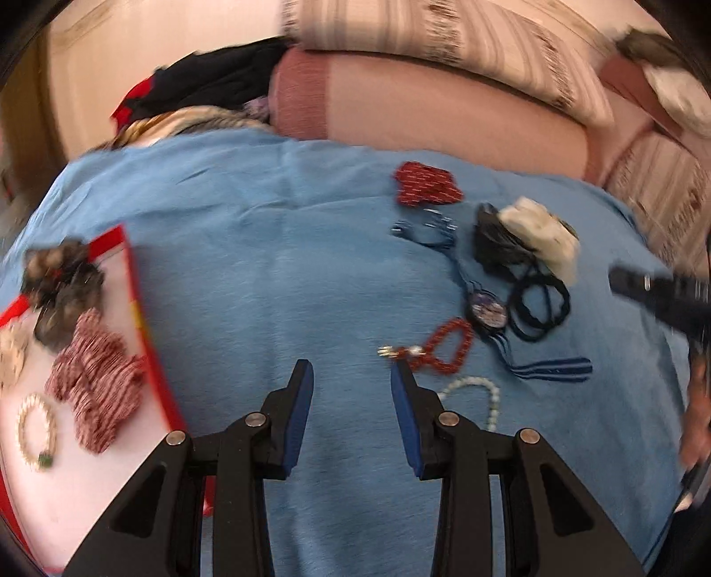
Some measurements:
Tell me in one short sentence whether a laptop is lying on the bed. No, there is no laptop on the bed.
I need to know which is nearer the camera, the cream scrunchie near column 542, row 233 or the red patterned bow near column 425, row 184. Return JSON. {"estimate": "cream scrunchie"}
Need depth of the red tray near column 133, row 284 from the camera. (Unit: metres) Return JSON. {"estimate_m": 0.158}
I'm trying to tell which is farther from the camera, the blue blanket near column 276, row 275 or the spot at column 153, row 419. Return JSON. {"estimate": "blue blanket near column 276, row 275"}
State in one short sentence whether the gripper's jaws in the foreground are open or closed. The gripper's jaws are open.
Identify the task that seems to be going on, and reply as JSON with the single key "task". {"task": "sorting hair ties and jewellery from the bed into a tray"}
Can you measure the blue-striped ribbon pendant near column 487, row 309 to the spot at column 153, row 419 (metres)? Return JSON. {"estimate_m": 0.252}
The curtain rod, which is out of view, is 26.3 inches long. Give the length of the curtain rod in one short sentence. The curtain rod is 26.3 inches long.
